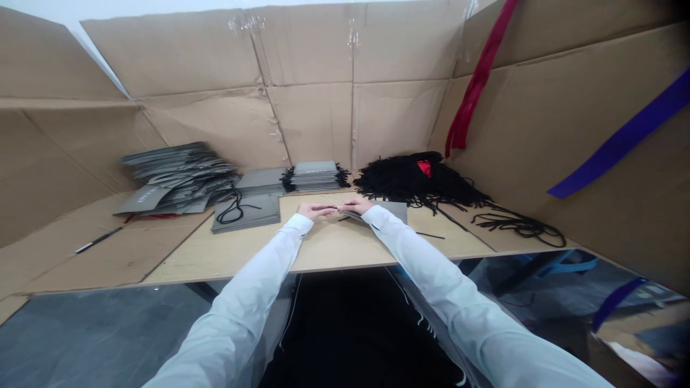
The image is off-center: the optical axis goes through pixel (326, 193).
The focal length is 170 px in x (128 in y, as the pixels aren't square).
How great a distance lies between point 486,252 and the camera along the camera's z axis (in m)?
0.343

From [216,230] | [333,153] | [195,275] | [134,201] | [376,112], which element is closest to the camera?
[195,275]

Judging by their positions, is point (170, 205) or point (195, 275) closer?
point (195, 275)

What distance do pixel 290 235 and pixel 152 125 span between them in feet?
2.479

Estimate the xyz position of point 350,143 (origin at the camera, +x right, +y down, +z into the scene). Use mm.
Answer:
(100, -283, 722)

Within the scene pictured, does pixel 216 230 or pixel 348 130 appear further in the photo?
pixel 348 130

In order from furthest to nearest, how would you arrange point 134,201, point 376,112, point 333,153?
point 333,153
point 376,112
point 134,201

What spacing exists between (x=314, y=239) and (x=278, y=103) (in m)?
0.630

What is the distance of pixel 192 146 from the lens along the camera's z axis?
0.575 m

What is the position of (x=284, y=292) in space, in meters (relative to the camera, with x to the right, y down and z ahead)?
(-0.136, 0.414, 0.537)

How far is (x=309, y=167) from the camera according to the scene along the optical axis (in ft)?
2.466

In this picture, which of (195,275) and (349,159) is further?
(349,159)

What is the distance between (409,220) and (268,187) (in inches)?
19.15

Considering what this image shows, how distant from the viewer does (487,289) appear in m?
0.872

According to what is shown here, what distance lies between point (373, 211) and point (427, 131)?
23.11 inches

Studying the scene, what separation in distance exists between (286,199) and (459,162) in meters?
0.644

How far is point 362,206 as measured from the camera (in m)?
0.390

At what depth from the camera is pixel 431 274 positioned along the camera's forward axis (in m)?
0.281

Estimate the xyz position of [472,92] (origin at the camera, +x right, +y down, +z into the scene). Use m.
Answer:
(0.403, -0.373, 0.473)

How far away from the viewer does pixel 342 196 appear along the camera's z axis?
607 millimetres

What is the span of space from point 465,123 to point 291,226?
2.101ft

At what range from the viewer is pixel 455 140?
1.840ft

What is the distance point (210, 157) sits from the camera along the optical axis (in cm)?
66.5
